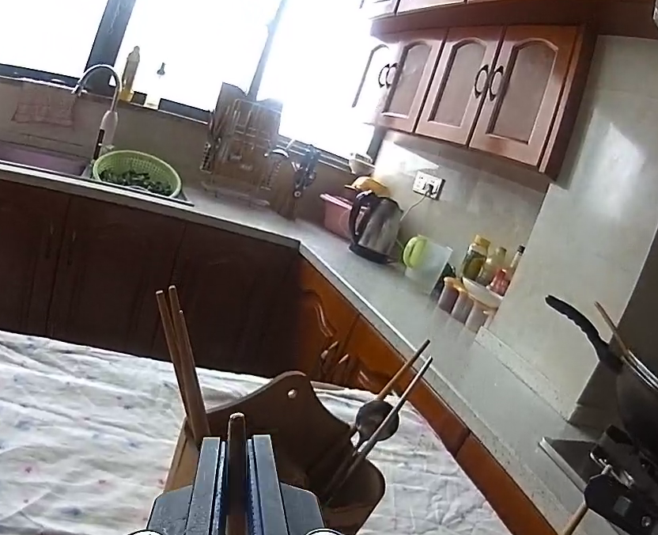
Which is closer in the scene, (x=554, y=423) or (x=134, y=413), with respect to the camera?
(x=134, y=413)

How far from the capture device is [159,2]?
1.797 metres

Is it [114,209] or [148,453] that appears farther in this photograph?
[114,209]

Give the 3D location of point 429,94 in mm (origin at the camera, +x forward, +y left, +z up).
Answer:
(1577, -360, 587)

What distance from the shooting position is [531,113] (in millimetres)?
1172

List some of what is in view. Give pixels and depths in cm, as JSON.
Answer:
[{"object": "wooden utensil holder", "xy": [300, 430], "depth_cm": 35.6}, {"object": "spoon", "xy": [380, 415], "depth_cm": 36.9}]

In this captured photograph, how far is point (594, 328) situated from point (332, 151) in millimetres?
1687

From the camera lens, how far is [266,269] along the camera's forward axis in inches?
60.43

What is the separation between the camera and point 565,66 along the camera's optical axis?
107.2 cm

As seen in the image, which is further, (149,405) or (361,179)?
(361,179)

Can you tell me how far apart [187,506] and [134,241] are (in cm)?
138.5

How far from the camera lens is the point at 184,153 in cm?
183.7

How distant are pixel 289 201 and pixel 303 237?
323mm

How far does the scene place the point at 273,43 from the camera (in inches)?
79.94

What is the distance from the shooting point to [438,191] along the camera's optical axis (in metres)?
1.898

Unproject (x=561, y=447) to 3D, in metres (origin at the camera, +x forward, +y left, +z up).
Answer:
(0.742, -0.420, -0.291)

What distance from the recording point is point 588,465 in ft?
2.338

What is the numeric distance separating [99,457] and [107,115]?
4.895ft
